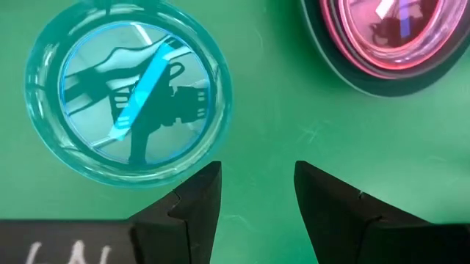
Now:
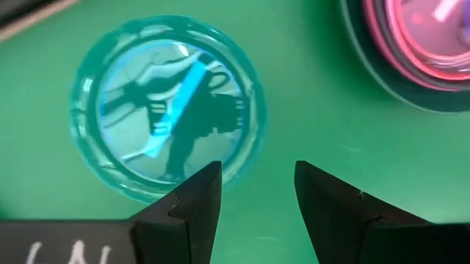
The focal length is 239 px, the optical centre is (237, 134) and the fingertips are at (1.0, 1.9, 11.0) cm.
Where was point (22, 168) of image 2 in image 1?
out of view
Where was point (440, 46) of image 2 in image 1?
[381, 39]
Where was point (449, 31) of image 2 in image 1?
[388, 26]
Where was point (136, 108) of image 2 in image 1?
[97, 98]
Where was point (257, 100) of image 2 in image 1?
[223, 83]
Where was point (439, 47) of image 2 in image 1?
[380, 40]
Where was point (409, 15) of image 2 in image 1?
[356, 12]
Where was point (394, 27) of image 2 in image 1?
[345, 22]
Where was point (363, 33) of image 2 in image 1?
[319, 26]
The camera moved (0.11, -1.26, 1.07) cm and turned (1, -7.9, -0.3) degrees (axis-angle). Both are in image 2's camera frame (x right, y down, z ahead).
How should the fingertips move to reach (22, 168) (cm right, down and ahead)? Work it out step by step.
In image 1: out of view, so can't triangulate
Depth by eye: about 19.2 cm
Right of the camera: about -17.5 cm
Down from the camera: about 2.8 cm
Offset = (right, down, depth) - fingertips = (-17.5, 2.8, 19.2) - (1.0, 1.9, 11.0) = (-18.5, 0.9, 8.2) cm
Would the fingertips close on that exact spot? no
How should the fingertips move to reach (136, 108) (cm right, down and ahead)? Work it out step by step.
In image 1: (97, 98)
Lens distortion: small
With the camera's turn undone = (97, 98) rotated by (-1, 7.9, 0.3) degrees = (139, 104)
Parallax in y = 104 - 108 = -4 px, too small to triangulate
Depth by eye: about 19.7 cm
Right of the camera = (x - centre x) * depth / focal length = (136 - 237) * 19.7 / 239 = -8.3 cm
Down from the camera = (y - centre y) * depth / focal length = (108 - 134) * 19.7 / 239 = -2.1 cm
Offset = (right, down, depth) - fingertips = (-8.3, -2.1, 19.7) - (1.0, 1.9, 11.0) = (-9.3, -4.0, 8.7) cm
Would the fingertips close on that exact spot? no
